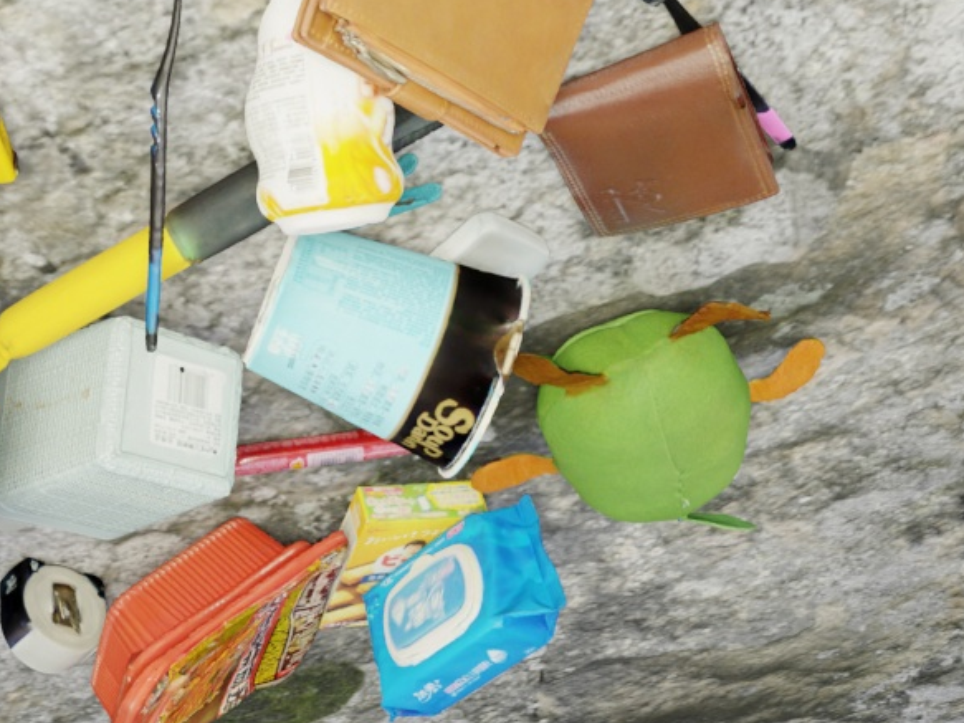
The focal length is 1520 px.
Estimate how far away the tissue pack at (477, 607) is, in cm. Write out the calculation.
Edge pixels: (375, 665), (548, 555)
True size ≈ 13.1 cm
Size in the image = √((548 − 375)² + (665 − 555)²) = 205 px
Distance = focal length × true size / size in the image = 1520 × 13.1 / 205 = 97.1 cm
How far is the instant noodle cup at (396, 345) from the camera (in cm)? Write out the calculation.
Edge pixels: (502, 217), (408, 452)
True size ≈ 12.7 cm
Size in the image = √((502 − 408)² + (452 − 217)²) = 253 px
Distance = focal length × true size / size in the image = 1520 × 12.7 / 253 = 76.3 cm
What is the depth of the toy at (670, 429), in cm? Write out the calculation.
Edge pixels: (513, 369), (817, 369)
True size ≈ 18.2 cm
Size in the image = 817 − 513 = 304 px
Distance = focal length × true size / size in the image = 1520 × 18.2 / 304 = 91.0 cm
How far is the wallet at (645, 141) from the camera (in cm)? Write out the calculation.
Edge pixels: (562, 180), (751, 103)
True size ≈ 10.0 cm
Size in the image = √((751 − 562)² + (180 − 103)²) = 204 px
Distance = focal length × true size / size in the image = 1520 × 10.0 / 204 = 74.5 cm
